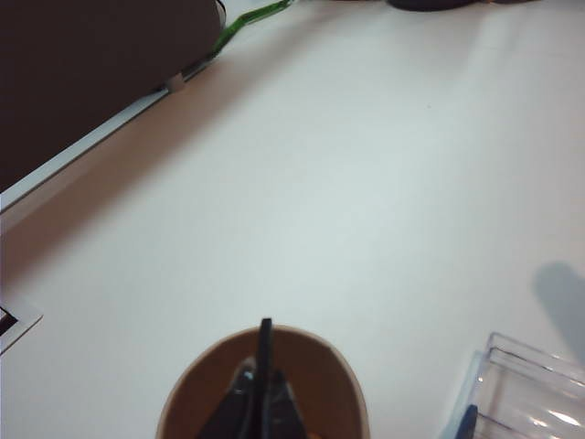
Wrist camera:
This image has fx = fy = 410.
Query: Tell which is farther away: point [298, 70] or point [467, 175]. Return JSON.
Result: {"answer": "point [298, 70]"}
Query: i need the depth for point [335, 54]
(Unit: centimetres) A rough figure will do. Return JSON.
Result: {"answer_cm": 55}
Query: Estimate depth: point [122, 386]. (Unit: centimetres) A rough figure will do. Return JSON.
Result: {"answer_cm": 26}
